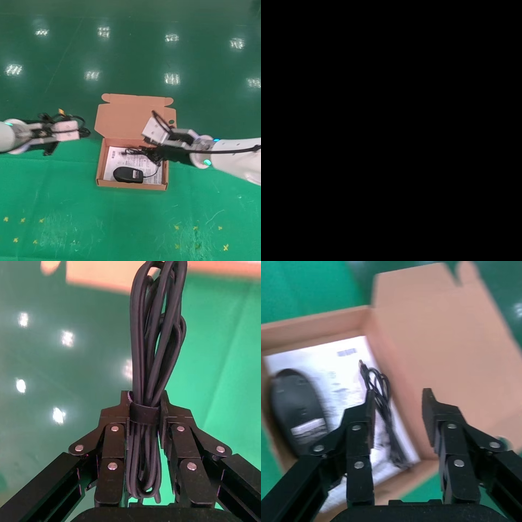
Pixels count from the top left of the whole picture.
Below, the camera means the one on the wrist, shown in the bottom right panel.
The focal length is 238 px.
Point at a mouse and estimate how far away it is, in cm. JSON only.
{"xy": [297, 410], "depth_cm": 28.4}
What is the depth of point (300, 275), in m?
0.377
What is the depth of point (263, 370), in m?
0.301
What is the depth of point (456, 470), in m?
0.089
